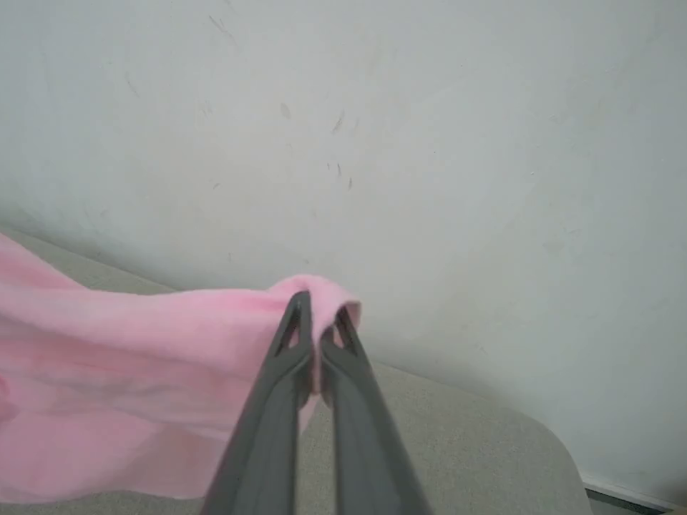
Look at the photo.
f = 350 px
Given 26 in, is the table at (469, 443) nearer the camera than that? yes
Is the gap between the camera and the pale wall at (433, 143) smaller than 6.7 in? no
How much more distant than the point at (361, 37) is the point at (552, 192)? Approximately 2.4 in.
